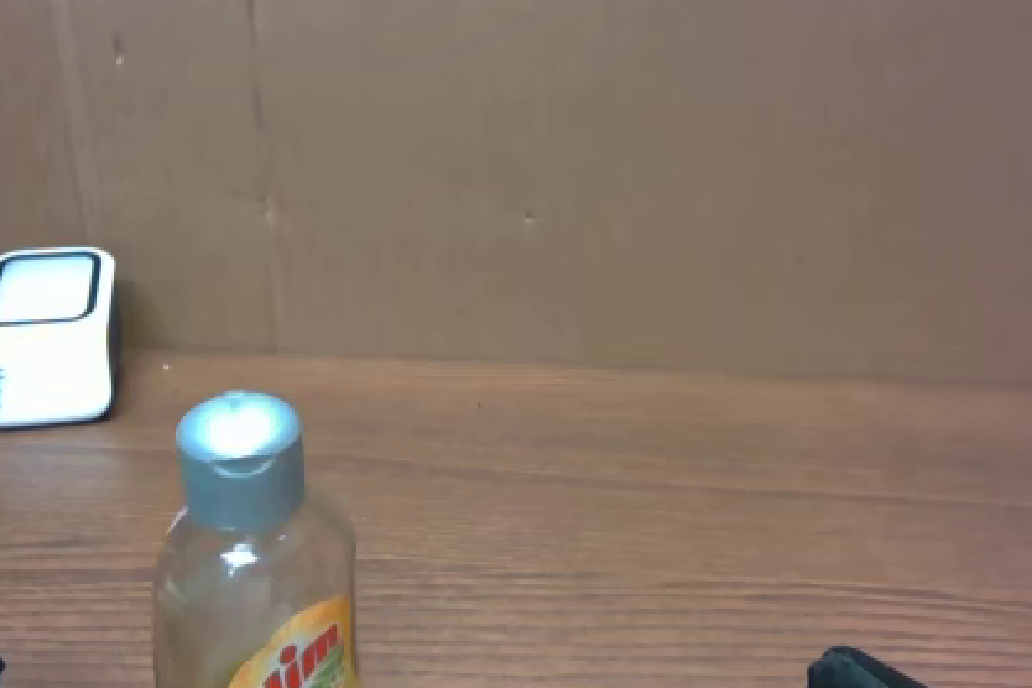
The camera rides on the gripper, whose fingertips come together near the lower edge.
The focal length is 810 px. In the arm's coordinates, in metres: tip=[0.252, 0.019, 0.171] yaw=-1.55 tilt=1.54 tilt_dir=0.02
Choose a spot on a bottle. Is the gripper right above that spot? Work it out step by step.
Bottle: at (256, 639)
Spot straight below the gripper: below the image
Gap right in the image ≈ -0.042 m
Gap up in the image ≈ 0.087 m
Image right, in the arm's axes = (cos(yaw), sin(yaw)) = (cos(-1.55), sin(-1.55)) = (0.021, -1.000)
Image up, in the arm's axes = (-sin(yaw), cos(yaw)) = (1.000, 0.021)
Move = gap right * image right + gap up * image up = -0.042 * (0.021, -1.000) + 0.087 * (1.000, 0.021) = (0.086, 0.044) m
Goal = tip + move = (0.252, 0.019) + (0.086, 0.044) = (0.338, 0.063) m
Distance to move = sqrt(0.086^2 + 0.044^2) = 0.097 m
Lined up (within 0.02 m)? 0.097 >= 0.02, so no
